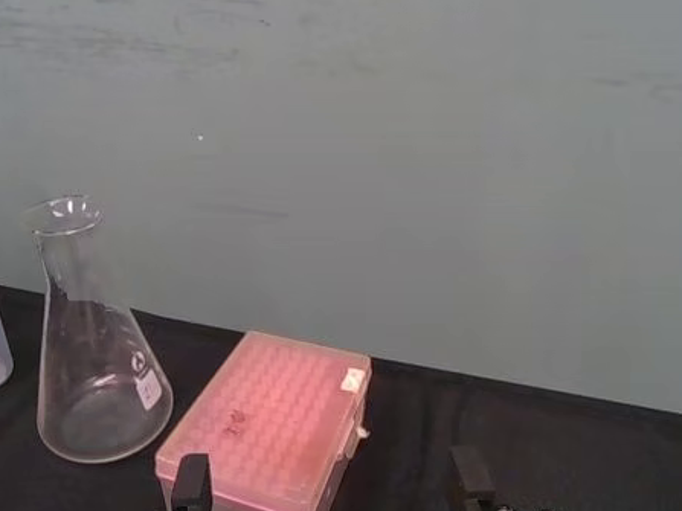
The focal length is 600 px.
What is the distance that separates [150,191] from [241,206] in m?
0.127

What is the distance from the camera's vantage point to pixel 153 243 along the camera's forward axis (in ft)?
2.587

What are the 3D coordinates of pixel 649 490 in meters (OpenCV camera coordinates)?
(0.176, 0.135, 0.356)

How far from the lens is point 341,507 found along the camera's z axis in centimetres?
33.6

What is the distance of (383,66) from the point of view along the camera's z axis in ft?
1.971

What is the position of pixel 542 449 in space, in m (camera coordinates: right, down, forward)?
(0.123, 0.120, 0.379)

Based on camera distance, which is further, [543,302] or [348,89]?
[543,302]

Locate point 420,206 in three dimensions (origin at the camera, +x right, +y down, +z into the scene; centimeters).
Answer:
(8.5, -5.3, 66.2)

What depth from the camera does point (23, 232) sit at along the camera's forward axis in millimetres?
844

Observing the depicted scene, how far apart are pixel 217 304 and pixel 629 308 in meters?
0.497

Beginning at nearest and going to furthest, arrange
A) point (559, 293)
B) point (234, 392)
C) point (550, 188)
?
1. point (234, 392)
2. point (550, 188)
3. point (559, 293)

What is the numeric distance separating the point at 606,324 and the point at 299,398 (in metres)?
0.455

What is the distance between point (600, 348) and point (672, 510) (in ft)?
1.171

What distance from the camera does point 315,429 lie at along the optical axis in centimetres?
31.5

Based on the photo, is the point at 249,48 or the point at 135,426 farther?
the point at 249,48

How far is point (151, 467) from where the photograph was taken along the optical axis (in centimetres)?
35.2

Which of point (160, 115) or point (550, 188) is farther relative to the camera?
point (160, 115)

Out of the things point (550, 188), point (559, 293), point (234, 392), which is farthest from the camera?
point (559, 293)

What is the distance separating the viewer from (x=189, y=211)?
0.747m

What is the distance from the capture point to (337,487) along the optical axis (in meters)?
0.338

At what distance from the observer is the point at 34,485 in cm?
33.6

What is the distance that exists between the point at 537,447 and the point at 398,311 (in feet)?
1.192

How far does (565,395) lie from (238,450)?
9.34 inches
